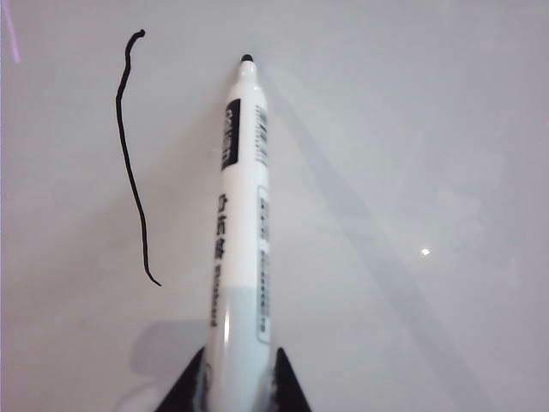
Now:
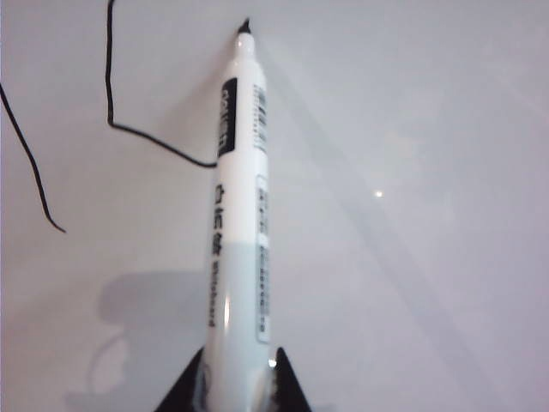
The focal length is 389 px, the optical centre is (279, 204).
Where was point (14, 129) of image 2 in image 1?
[131, 188]
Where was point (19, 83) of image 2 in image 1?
[144, 148]
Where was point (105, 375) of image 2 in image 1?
out of view
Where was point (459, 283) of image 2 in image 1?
out of view
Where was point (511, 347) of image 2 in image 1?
out of view
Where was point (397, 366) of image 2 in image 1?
out of view
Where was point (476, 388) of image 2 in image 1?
out of view
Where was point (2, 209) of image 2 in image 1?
[105, 259]
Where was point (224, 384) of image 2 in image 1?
moved
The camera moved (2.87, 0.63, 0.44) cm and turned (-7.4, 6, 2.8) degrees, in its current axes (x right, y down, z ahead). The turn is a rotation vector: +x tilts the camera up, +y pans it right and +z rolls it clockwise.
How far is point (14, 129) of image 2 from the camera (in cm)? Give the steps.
In image 1: (131, 188)
Lens distortion: small
Without the rotation = (131, 188) rotated by (7.4, -6, -2.8) degrees = (78, 144)
Parallax in x = 78 - 14 = 64 px
Pixels from centre = 78 - 279 = -201 px
Depth = (focal length · move right - pixels from centre · move ahead) / parallax = (389 · 2.87 - (-201) · 0.44) / 64 = (1116.43 - (-88.44)) / 64 = 1204.87 / 64 = 18.8 cm
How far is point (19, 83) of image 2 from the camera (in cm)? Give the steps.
In image 1: (144, 148)
Lens distortion: small
Without the rotation = (144, 148) rotated by (7.4, -6, -2.8) degrees = (88, 100)
Parallax in x = 88 - 19 = 69 px
Pixels from centre = 88 - 279 = -191 px
Depth = (focal length · move right - pixels from centre · move ahead) / parallax = (389 · 2.87 - (-191) · 0.44) / 69 = (1116.43 - (-84.04)) / 69 = 1200.47 / 69 = 17.4 cm
